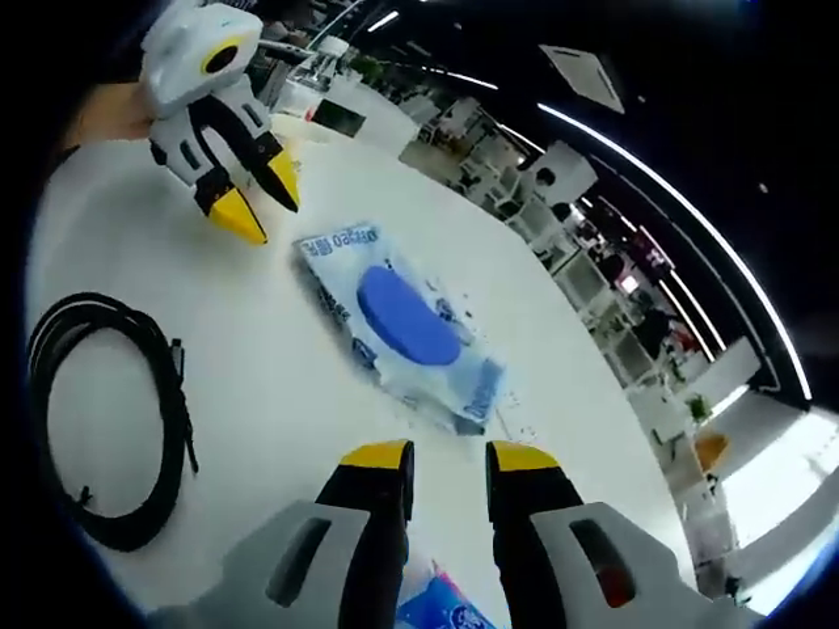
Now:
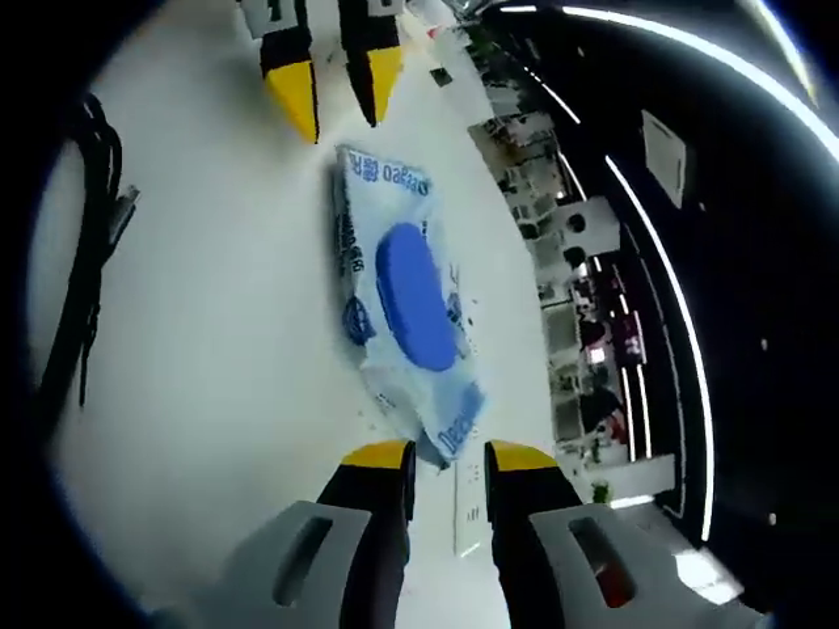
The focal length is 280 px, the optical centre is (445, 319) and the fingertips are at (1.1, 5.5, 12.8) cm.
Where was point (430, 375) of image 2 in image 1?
[440, 368]
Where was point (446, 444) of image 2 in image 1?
[473, 413]
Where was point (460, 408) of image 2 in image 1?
[479, 381]
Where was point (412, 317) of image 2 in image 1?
[407, 333]
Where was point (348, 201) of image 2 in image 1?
[317, 277]
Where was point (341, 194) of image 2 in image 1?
[311, 274]
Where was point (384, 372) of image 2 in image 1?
[399, 380]
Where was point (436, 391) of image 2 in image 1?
[450, 378]
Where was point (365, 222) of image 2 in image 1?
[337, 284]
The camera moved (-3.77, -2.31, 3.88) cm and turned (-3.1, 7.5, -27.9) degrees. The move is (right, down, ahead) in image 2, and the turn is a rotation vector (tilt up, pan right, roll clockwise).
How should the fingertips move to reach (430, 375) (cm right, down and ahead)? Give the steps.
In image 1: (440, 368)
Lens distortion: small
Without the rotation = (440, 368) rotated by (3.1, -7.5, 27.9) degrees = (386, 337)
Shift in x = 386 - 430 = -44 px
Pixels from centre = 386 - 445 = -59 px
Depth = (focal length * move right - pixels from centre * move ahead) / shift = (280 * (-3.77) - (-59) * 3.88) / (-44) = (-1055.6 - (-228.92)) / (-44) = -826.68 / (-44) = 18.8 cm
Right of the camera = (x - centre x) * depth / focal length = (430 - 445) * 18.8 / 280 = -1.0 cm
Down from the camera = (y - centre y) * depth / focal length = (375 - 319) * 18.8 / 280 = 3.8 cm
Offset = (right, down, depth) - fingertips = (-1.0, 3.8, 18.8) - (1.1, 5.5, 12.8) = (-2.1, -1.7, 6.0) cm
Is that point where the fingertips would close? no
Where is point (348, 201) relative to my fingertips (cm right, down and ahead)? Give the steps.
In image 1: (317, 277)
Lens distortion: large, but it mostly cancels out here
Without the rotation = (317, 277) rotated by (3.1, -7.5, 27.9) degrees = (311, 190)
Shift in x = 311 - 348 = -37 px
Pixels from centre = 311 - 445 = -134 px
Depth = (focal length * move right - pixels from centre * move ahead) / shift = (280 * (-3.77) - (-134) * 3.88) / (-37) = (-1055.6 - (-519.92)) / (-37) = -535.68 / (-37) = 14.5 cm
Right of the camera: about -5.7 cm
Down from the camera: about -6.9 cm
Offset = (right, down, depth) - fingertips = (-5.7, -6.9, 14.5) - (1.1, 5.5, 12.8) = (-6.8, -12.4, 1.7) cm
Is that point where the fingertips would close? no
